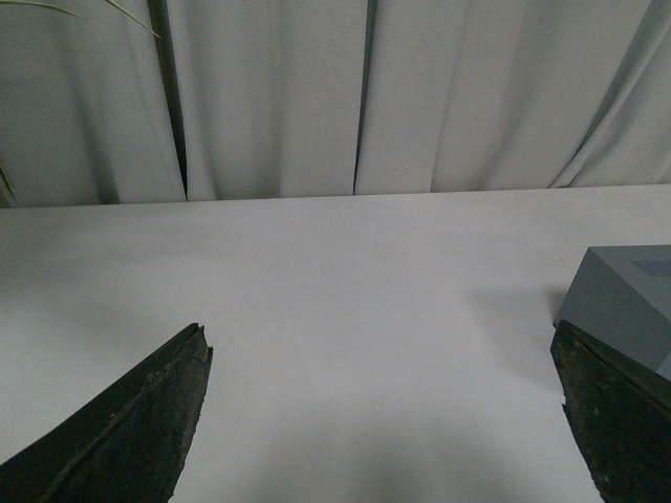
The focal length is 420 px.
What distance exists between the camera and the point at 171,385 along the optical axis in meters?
0.08

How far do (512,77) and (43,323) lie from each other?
548 millimetres

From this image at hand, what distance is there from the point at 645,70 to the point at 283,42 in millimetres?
430

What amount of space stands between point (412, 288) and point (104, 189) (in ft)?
1.33

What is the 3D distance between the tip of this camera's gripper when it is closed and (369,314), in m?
0.27

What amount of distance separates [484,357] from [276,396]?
167 millimetres

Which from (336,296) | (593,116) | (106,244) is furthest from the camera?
(593,116)

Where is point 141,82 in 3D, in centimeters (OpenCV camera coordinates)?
(-20.3, -18.3, 43.4)

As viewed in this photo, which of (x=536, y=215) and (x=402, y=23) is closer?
(x=402, y=23)

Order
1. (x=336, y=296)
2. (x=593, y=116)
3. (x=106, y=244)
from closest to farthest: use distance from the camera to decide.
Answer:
1. (x=336, y=296)
2. (x=106, y=244)
3. (x=593, y=116)

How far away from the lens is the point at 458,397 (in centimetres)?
30.1

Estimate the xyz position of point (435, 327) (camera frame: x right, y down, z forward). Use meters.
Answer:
(0.087, 0.061, 0.362)

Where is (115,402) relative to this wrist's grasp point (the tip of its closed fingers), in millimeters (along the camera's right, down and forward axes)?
(-47, 6, -32)

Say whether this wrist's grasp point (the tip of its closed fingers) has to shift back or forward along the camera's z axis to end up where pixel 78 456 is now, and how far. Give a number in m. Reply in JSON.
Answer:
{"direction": "back", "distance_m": 0.042}

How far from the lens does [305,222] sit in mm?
509

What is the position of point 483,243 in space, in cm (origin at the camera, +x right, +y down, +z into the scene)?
(17.1, -1.6, 48.0)

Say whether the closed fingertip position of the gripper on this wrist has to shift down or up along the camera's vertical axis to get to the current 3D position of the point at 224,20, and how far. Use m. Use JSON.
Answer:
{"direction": "up", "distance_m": 0.258}

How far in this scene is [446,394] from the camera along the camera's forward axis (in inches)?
11.95

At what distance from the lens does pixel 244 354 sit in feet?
1.09

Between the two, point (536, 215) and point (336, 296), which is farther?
point (536, 215)

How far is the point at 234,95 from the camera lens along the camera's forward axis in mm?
470

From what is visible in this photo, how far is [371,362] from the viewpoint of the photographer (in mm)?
329

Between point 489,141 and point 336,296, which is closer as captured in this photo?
point 336,296

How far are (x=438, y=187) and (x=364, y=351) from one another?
32.4 cm

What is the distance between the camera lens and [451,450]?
267mm

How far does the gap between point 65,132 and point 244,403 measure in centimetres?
38.7

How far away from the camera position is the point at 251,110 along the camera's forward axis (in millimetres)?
486
